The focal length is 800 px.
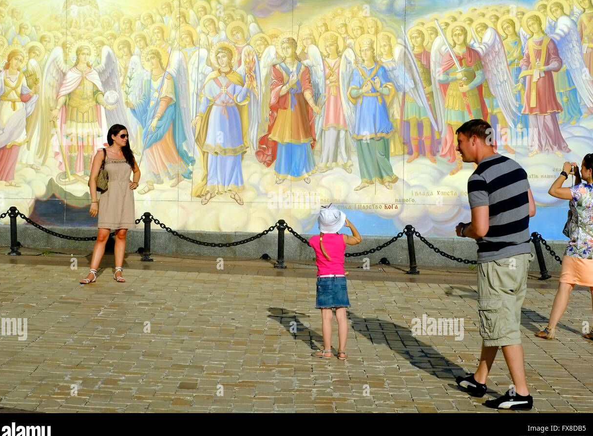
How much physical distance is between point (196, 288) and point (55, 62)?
234 inches

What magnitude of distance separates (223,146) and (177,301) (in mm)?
4858

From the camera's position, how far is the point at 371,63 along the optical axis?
12.7m

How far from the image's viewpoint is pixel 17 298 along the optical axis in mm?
8352

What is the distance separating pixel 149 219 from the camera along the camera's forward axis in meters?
11.7

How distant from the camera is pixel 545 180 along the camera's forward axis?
12439 millimetres

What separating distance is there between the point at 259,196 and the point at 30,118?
4106 millimetres

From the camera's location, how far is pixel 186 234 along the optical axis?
1254cm

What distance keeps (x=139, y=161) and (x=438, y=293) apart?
5.84 metres

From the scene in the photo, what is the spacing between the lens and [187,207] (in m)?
13.0

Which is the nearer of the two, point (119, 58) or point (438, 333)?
point (438, 333)

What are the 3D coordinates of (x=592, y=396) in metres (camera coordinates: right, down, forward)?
(2.06, 1.24, 5.56)

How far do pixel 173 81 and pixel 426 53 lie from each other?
4.09 metres

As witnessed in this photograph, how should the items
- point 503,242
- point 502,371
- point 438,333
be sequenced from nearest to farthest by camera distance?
point 503,242 < point 502,371 < point 438,333

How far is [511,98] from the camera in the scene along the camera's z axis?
12525mm

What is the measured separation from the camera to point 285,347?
6750mm

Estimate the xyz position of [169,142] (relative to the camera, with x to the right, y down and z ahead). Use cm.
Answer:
(-207, -124, 1303)

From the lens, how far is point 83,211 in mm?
13200

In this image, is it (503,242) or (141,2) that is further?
(141,2)

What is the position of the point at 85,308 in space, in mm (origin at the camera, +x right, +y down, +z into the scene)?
(-2109, 906, 7971)

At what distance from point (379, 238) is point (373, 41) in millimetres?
3177

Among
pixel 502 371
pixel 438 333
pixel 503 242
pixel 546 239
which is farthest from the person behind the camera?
pixel 546 239

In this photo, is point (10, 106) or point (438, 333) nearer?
point (438, 333)
